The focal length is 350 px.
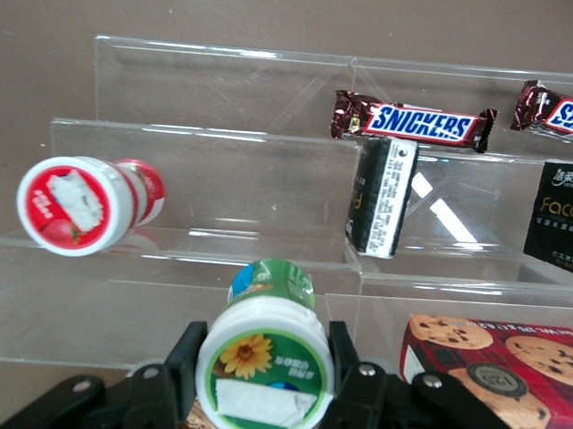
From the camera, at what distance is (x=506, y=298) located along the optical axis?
0.743 ft

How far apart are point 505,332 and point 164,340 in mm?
216

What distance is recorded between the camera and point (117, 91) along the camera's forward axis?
1.126ft

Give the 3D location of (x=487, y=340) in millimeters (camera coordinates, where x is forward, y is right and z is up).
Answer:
(193, 112, -70)

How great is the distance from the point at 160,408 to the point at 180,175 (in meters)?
0.29

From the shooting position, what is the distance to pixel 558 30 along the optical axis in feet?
1.11

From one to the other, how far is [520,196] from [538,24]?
168mm

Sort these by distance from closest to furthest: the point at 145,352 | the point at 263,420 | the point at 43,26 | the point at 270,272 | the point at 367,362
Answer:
the point at 367,362 → the point at 263,420 → the point at 270,272 → the point at 145,352 → the point at 43,26

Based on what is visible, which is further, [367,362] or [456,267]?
[456,267]

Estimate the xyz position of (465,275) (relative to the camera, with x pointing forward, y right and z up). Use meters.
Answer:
(0.336, 0.173, -0.059)

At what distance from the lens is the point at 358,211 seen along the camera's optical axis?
0.23 meters

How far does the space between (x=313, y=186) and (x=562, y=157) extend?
25.4 cm

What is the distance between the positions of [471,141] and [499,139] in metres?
0.07

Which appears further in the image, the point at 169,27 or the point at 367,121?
the point at 169,27

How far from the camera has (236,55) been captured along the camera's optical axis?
33.9 centimetres

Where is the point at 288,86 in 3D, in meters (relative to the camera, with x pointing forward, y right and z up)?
(0.343, 0.002, 0.125)

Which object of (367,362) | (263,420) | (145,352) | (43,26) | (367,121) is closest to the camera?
(367,362)

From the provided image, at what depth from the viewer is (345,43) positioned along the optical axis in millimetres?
338

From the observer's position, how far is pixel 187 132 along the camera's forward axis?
349 mm

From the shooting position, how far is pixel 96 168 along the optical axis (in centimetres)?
18.6

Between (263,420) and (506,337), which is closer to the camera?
(263,420)

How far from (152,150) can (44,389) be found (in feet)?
0.96

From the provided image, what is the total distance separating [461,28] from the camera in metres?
0.34
